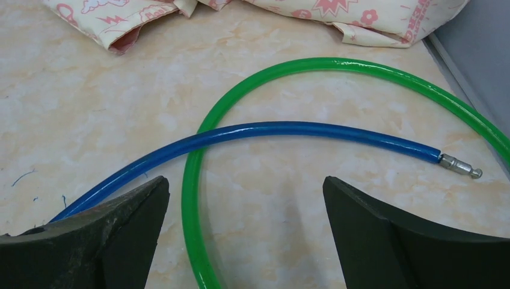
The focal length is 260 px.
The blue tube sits 0.091 m from the gripper's fingertips.
